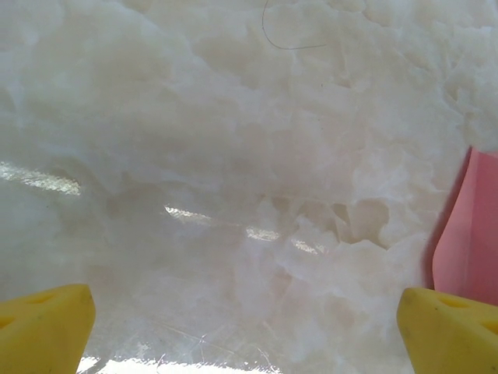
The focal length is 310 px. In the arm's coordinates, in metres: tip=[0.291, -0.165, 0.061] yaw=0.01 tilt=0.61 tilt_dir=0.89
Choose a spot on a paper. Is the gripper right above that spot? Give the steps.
Paper: pixel (465, 255)
Where the gripper would land: (202, 265)
Offset right in the picture ≈ 0.177 m
Offset up in the picture ≈ -0.008 m, ignoring height (the point only appears above the landing spot because of the viewpoint)
Picture right, in the arm's axes = (cos(yaw), sin(yaw)) = (cos(0.01), sin(0.01)) = (1.000, 0.010)
Picture up, in the arm's axes = (-sin(yaw), cos(yaw)) = (-0.010, 1.000)
Move = offset right × picture right + offset up × picture up = 0.177 × (1.000, 0.010) + (-0.008) × (-0.010, 1.000) = (0.177, -0.006) m
Target = tip + move = (0.291, -0.165) + (0.177, -0.006) = (0.468, -0.171) m
Length of the move = √(0.177² + (-0.006)²) = 0.177 m
Lined up (within 0.02 m)? 0.177 ≥ 0.02, so no
